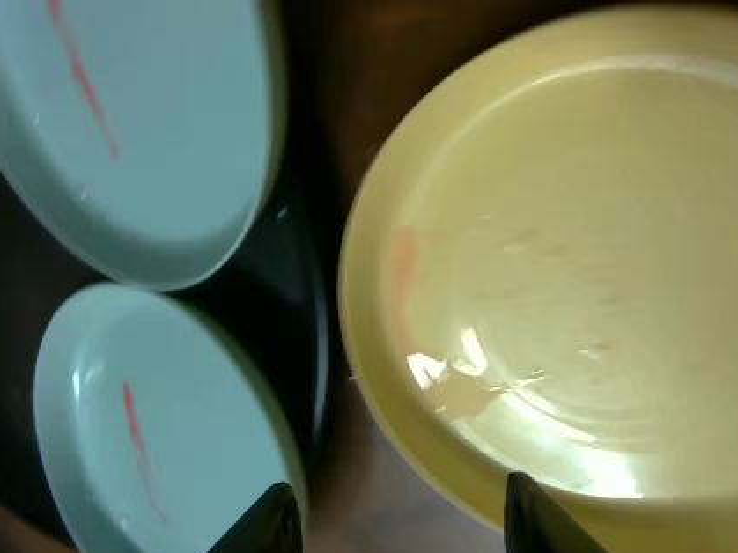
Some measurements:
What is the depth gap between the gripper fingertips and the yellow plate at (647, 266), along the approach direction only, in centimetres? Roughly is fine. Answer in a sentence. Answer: Moving straight along its axis, the tool tip reaches the level of the yellow plate at (647, 266) after 10 centimetres.
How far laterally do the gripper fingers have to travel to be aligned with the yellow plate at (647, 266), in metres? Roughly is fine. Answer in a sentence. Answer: To be in line with the yellow plate at (647, 266), the fingertips should slide 0.08 metres right.
